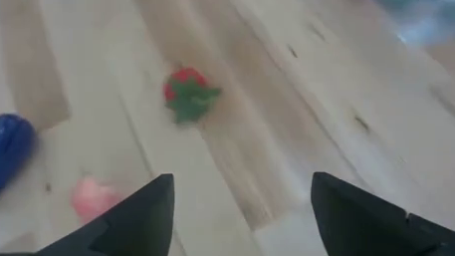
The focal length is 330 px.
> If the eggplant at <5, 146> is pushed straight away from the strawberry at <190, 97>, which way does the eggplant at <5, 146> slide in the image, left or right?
left
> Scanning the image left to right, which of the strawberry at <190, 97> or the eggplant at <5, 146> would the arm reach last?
the strawberry
